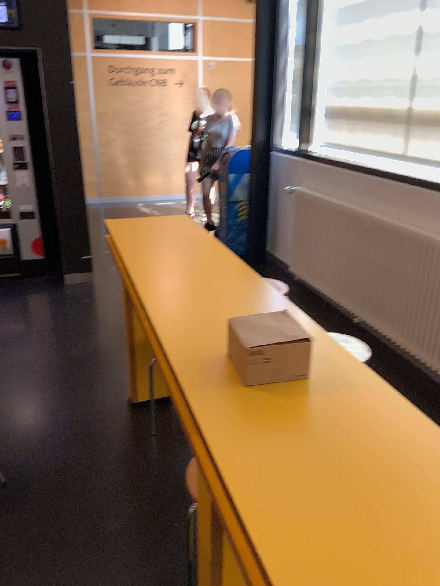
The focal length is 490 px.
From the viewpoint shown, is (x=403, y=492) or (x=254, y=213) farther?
(x=254, y=213)

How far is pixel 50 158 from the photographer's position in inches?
161

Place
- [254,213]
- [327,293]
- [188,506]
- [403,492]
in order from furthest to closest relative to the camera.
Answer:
[254,213]
[327,293]
[188,506]
[403,492]

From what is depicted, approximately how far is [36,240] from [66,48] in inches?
63.9

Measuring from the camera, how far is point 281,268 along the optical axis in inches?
176

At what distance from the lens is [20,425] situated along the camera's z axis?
2455 mm

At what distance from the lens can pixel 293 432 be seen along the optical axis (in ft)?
3.40

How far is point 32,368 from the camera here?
9.73 ft

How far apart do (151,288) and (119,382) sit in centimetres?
122

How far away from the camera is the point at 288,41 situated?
4355 millimetres

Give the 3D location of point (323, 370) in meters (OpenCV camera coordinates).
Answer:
(0.27, 0.22, 1.27)

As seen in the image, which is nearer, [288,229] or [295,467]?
[295,467]

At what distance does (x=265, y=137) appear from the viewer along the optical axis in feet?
14.5

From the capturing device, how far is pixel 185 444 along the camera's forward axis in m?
2.29

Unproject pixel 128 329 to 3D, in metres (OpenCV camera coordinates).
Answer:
(-0.48, 0.23, 2.57)

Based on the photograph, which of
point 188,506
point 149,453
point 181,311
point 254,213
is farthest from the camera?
point 254,213

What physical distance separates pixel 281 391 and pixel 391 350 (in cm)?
228

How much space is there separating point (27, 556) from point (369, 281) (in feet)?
8.25

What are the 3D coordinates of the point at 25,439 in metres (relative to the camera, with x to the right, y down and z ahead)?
(-0.93, 0.74, 2.36)

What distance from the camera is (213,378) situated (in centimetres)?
123

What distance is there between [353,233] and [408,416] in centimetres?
247

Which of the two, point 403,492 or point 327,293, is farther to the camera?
point 327,293

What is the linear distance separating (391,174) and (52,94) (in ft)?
8.65
